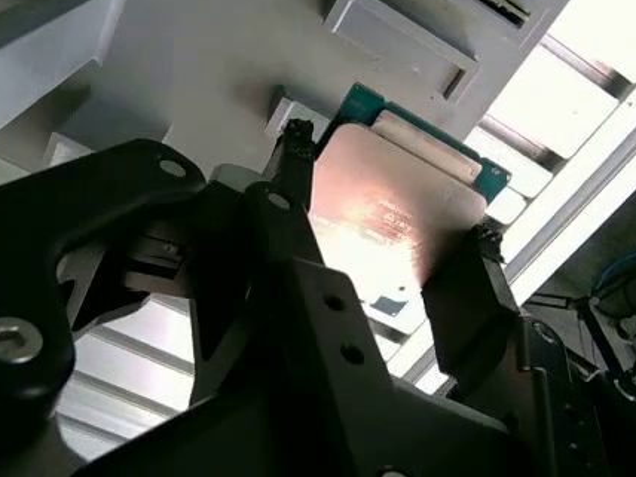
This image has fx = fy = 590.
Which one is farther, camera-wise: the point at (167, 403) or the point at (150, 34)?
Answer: point at (167, 403)
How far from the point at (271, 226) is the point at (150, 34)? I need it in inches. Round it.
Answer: 6
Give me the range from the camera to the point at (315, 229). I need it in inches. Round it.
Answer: 6
